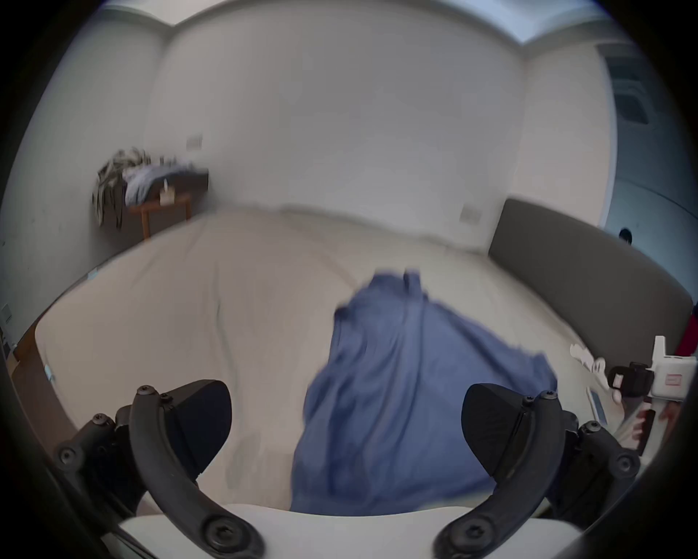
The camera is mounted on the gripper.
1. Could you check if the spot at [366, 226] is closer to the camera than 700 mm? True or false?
False.
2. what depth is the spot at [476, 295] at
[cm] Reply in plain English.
The distance from the camera to the spot at [476, 295] is 73.0 cm.
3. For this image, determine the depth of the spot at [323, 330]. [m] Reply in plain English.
The estimated depth of the spot at [323, 330] from the camera is 0.428 m.
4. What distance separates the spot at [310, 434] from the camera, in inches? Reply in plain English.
Measured from the camera, the spot at [310, 434] is 8.9 in away.
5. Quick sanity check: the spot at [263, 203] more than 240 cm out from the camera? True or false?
False.
